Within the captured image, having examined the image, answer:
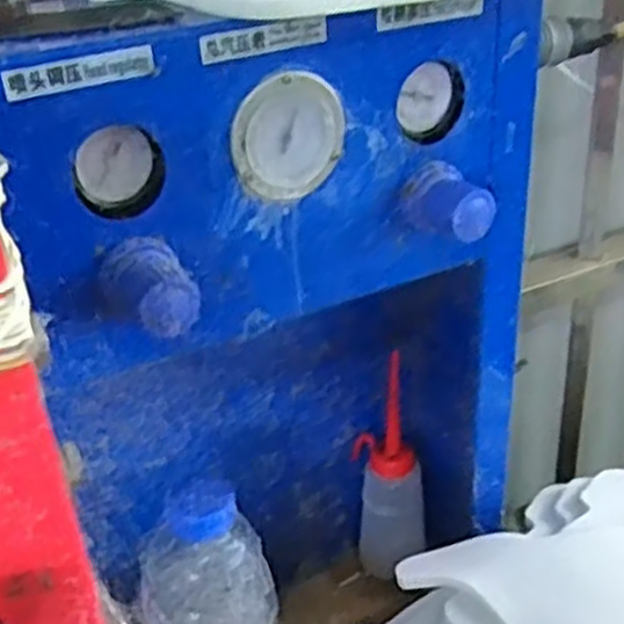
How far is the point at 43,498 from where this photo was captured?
19.7cm

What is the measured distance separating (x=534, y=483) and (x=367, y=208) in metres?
0.494

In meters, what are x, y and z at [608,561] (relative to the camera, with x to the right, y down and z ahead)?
(0.173, 0.146, 0.512)

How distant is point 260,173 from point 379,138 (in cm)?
6.8

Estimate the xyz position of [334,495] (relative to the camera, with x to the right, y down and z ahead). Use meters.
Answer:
(0.017, 0.141, 0.672)

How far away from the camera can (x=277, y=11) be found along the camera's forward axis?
0.390 m

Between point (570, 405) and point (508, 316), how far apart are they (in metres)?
0.319

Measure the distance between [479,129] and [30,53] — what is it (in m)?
0.232

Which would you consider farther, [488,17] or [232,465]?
[232,465]

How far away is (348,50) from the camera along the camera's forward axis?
16.27 inches

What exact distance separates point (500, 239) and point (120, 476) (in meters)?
0.284

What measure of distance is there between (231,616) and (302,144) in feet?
0.931

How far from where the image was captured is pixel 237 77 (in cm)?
39.1

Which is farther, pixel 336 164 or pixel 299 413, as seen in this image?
pixel 299 413

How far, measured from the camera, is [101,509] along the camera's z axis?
0.568 metres

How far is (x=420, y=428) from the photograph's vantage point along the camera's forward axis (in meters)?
0.673

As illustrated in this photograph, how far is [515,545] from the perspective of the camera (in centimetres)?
53.7

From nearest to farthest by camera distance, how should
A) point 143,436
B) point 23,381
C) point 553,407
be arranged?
point 23,381 < point 143,436 < point 553,407

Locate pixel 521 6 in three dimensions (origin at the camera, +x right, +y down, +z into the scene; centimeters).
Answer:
(10.4, -15.2, 45.1)

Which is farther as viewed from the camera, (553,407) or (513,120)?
(553,407)

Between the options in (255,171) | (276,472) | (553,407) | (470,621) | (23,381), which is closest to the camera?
(23,381)

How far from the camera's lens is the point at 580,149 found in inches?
28.02

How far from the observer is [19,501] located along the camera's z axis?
0.193 meters
